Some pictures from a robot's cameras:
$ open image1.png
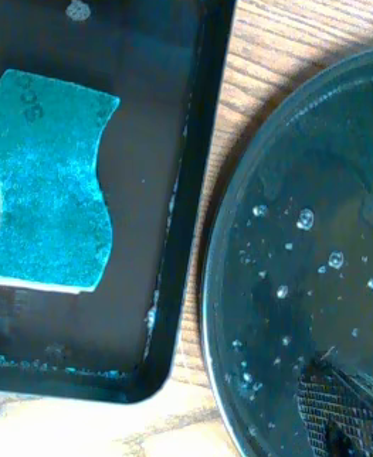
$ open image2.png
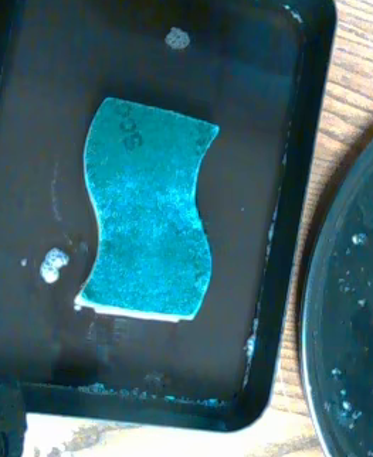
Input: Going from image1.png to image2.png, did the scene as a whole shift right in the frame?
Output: Yes.
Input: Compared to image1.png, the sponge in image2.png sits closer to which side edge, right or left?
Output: Right.
